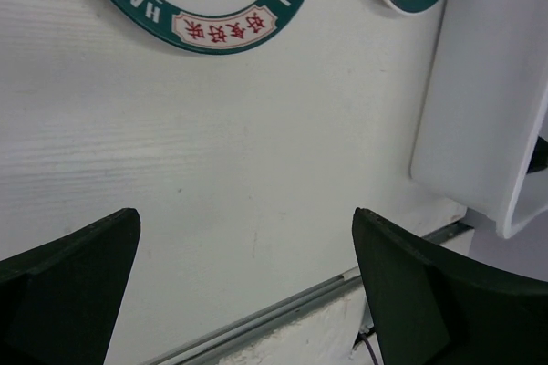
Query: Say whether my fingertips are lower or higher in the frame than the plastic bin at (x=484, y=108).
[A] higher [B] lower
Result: B
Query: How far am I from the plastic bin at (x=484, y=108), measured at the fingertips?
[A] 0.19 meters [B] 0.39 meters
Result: B
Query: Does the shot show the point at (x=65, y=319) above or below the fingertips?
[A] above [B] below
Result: B
